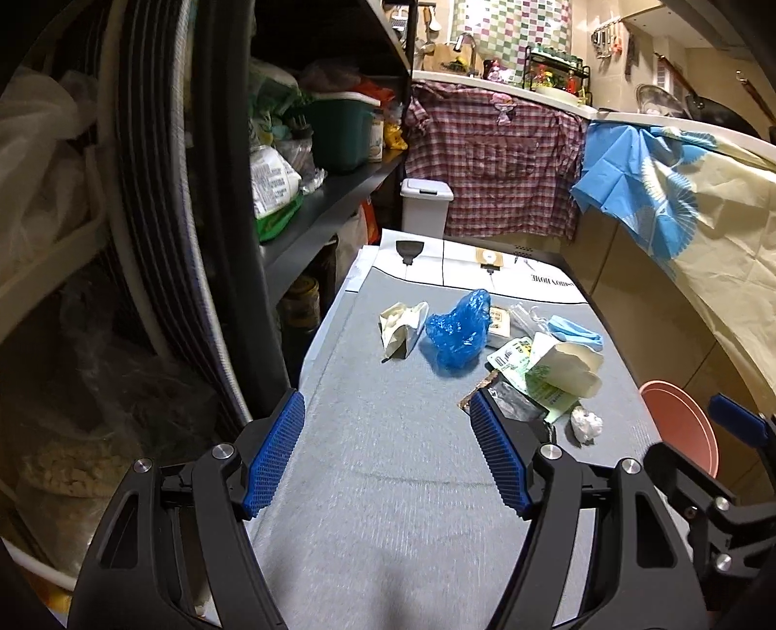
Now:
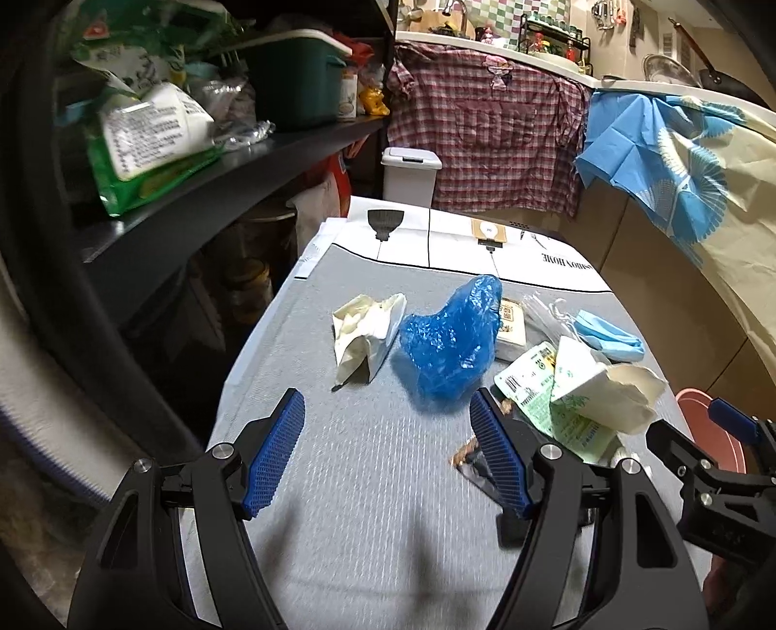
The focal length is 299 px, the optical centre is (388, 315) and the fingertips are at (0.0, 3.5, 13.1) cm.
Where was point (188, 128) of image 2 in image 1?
[289, 185]
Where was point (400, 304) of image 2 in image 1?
[425, 308]
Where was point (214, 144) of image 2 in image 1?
[298, 194]
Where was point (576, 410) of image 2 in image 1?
[544, 378]
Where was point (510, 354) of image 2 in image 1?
[499, 343]
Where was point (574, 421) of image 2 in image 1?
[544, 387]
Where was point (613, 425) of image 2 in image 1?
[571, 389]
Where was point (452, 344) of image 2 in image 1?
[458, 330]
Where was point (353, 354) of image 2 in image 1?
[397, 338]
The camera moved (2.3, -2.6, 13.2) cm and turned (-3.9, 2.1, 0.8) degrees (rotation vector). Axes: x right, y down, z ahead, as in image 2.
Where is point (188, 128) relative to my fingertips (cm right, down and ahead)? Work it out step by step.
Match in image 1: (289, 185)
Lens distortion: too large to triangulate
Depth ~ 14.9 cm
Right of the camera ~ -14.6 cm
Down from the camera ~ -13.7 cm
From the fingertips = (right, down, depth) - fingertips = (-14.6, -13.7, 14.9) - (0.0, 3.5, 13.1) = (-14.6, -17.2, 1.8) cm
Between the fingers? no
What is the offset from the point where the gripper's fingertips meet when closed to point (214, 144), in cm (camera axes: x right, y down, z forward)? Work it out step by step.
Match in image 1: (298, 194)
Lens distortion: too large to triangulate
Depth ~ 19.1 cm
Right of the camera ~ -14.8 cm
Down from the camera ~ -14.5 cm
From the fingertips = (right, down, depth) - fingertips = (-14.8, -14.5, 19.1) - (0.0, 3.5, 13.1) = (-14.8, -18.0, 6.0) cm
Between the fingers? no
